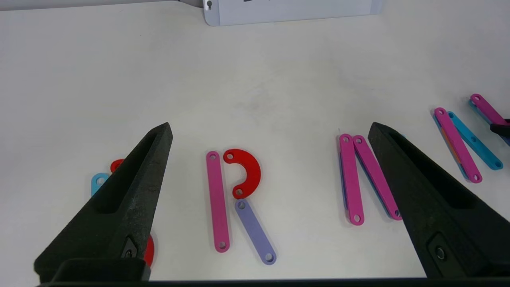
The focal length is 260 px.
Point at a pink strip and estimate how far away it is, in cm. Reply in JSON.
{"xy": [213, 160], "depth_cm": 34.9}
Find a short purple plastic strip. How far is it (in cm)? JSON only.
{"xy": [245, 212], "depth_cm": 32.7}
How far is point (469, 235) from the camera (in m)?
0.067
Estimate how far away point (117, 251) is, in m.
0.070
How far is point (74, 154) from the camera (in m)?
0.335
